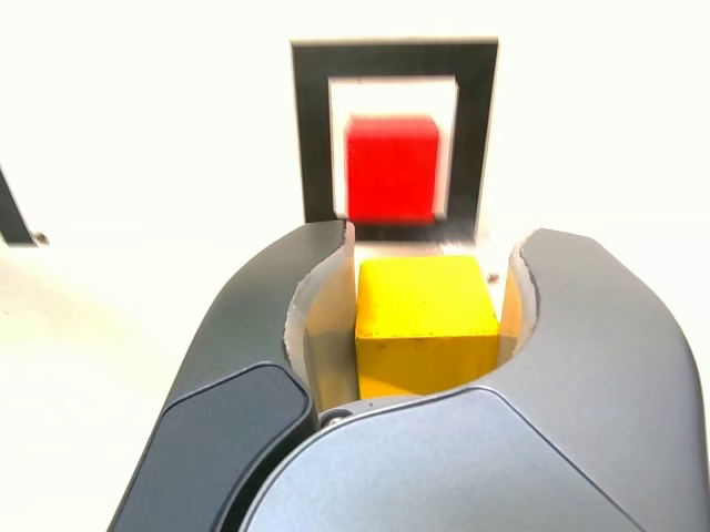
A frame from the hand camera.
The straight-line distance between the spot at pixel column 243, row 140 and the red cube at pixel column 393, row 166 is 3.1 in.
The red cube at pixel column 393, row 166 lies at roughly 7.7 in from the camera.
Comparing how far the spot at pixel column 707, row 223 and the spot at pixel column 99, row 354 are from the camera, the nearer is the spot at pixel column 707, row 223.
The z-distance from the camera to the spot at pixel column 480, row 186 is 8.7 in.
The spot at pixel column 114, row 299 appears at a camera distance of 10.9 in.
